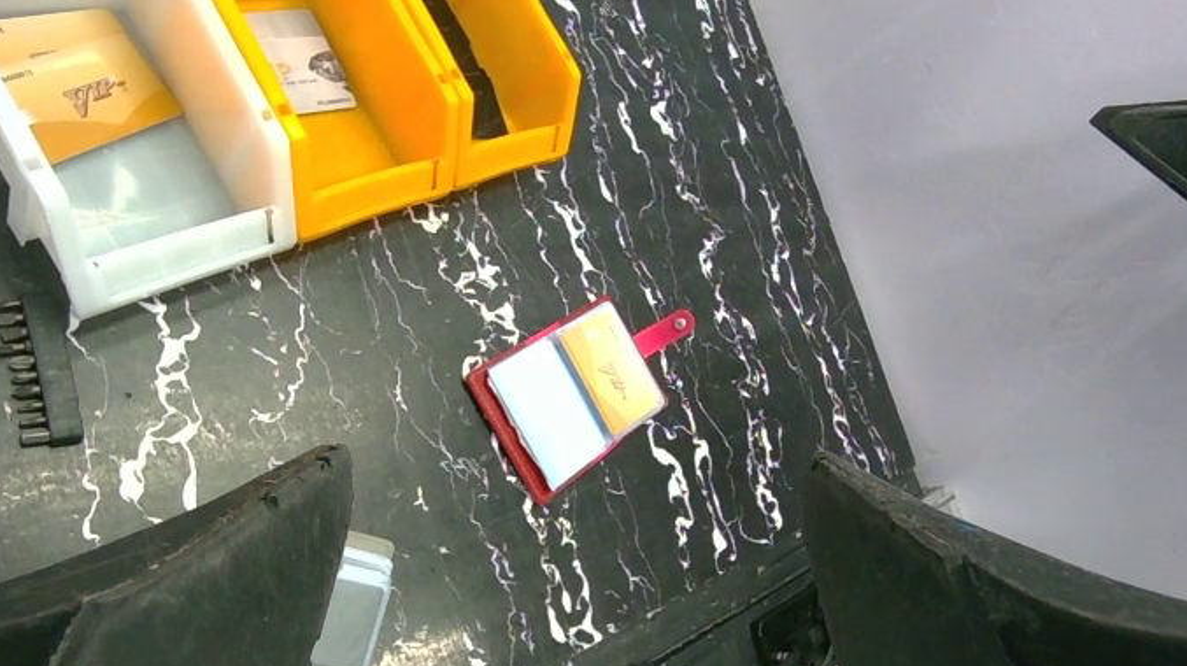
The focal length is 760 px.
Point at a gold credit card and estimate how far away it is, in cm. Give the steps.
Location: (605, 360)
Edge pixels: (582, 318), (641, 421)
Size in pixels = sqrt((641 - 582)^2 + (421 - 318)^2) = 119 px
Real size: about 9.1 cm
Depth = focal length * real size / size in pixels = 760 * 9.1 / 119 = 58.1 cm
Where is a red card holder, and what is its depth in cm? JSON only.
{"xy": [672, 328], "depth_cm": 65.4}
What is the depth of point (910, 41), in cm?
81.1
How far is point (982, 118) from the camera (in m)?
0.772
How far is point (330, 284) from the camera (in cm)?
47.7
